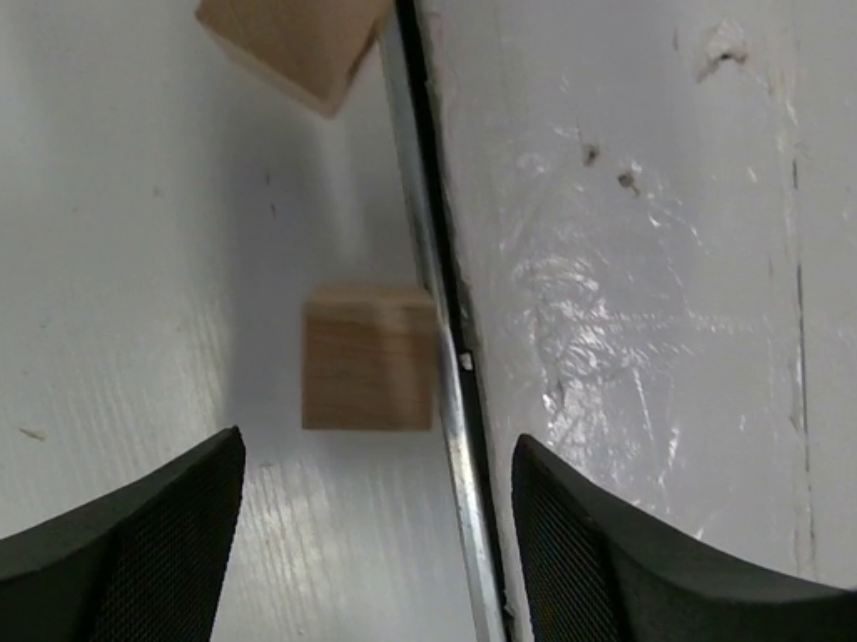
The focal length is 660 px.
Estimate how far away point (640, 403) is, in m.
0.177
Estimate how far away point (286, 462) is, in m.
0.179
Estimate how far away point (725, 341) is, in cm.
17.5
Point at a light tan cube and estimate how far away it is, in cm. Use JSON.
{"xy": [371, 377], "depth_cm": 14.6}
